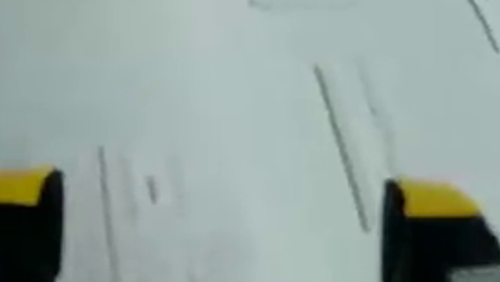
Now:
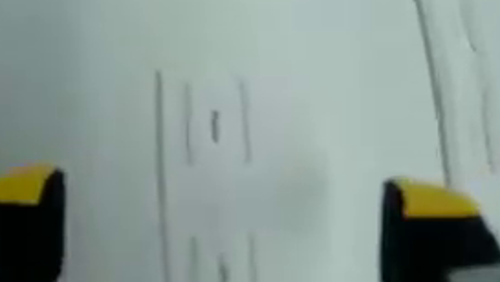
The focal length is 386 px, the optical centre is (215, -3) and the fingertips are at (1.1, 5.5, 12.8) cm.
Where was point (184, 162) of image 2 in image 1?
[128, 219]
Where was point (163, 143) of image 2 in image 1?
[109, 203]
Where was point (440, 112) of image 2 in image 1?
[349, 171]
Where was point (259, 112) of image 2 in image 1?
[190, 177]
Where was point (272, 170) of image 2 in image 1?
[207, 223]
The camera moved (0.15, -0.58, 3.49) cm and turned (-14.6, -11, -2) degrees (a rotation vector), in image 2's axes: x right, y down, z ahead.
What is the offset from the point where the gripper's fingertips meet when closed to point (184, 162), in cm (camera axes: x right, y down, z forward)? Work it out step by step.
Same point in image 1: (128, 219)
Lens distortion: too large to triangulate
Estimated depth ≈ 13.6 cm
Right of the camera ≈ -1.2 cm
Down from the camera ≈ 6.2 cm
Offset = (right, down, depth) - fingertips = (-1.2, 6.2, 13.6) - (1.1, 5.5, 12.8) = (-2.3, 0.7, 0.8) cm
Is that point where the fingertips would close? maybe
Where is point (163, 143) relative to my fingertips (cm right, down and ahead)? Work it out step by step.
Same point in image 1: (109, 203)
Lens distortion: too large to triangulate
Estimated depth ≈ 13.8 cm
Right of the camera ≈ -2.0 cm
Down from the camera ≈ 5.5 cm
Offset = (right, down, depth) - fingertips = (-2.0, 5.5, 13.8) - (1.1, 5.5, 12.8) = (-3.1, 0.0, 1.0) cm
Is that point where the fingertips would close? maybe
